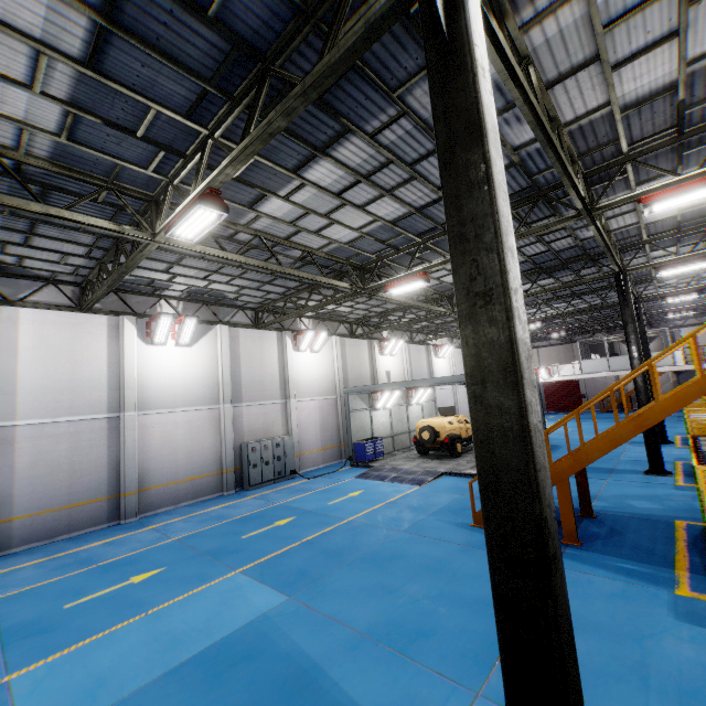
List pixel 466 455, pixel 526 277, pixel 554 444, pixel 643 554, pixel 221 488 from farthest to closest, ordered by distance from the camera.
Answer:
1. pixel 554 444
2. pixel 466 455
3. pixel 526 277
4. pixel 221 488
5. pixel 643 554

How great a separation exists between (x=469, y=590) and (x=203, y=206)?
29.3ft

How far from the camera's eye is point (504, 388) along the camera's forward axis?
8.76ft

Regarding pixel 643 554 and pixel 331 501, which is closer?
pixel 643 554

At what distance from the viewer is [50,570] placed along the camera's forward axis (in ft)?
31.5

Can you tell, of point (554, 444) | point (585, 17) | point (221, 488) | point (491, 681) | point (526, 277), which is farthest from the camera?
point (554, 444)

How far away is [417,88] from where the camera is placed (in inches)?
243

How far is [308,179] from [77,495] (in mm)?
13318

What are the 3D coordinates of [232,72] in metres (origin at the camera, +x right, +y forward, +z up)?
(-1.90, 5.56, 4.42)

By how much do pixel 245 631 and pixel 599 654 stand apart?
5.63m

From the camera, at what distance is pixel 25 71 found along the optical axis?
17.3 feet

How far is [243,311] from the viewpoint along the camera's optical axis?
731 inches

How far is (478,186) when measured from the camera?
2.86 m

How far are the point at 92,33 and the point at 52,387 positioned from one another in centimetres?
1178

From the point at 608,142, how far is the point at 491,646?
1031 cm

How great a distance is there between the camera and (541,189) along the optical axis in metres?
9.60

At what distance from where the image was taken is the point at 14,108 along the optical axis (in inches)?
231

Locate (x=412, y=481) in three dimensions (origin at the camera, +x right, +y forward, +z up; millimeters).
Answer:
(2606, 15586, -5674)

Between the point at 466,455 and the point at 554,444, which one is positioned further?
the point at 554,444

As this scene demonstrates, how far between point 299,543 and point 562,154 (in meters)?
11.2

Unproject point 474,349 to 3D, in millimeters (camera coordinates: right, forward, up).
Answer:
(979, 2836, 31)

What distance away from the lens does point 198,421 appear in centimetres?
1599
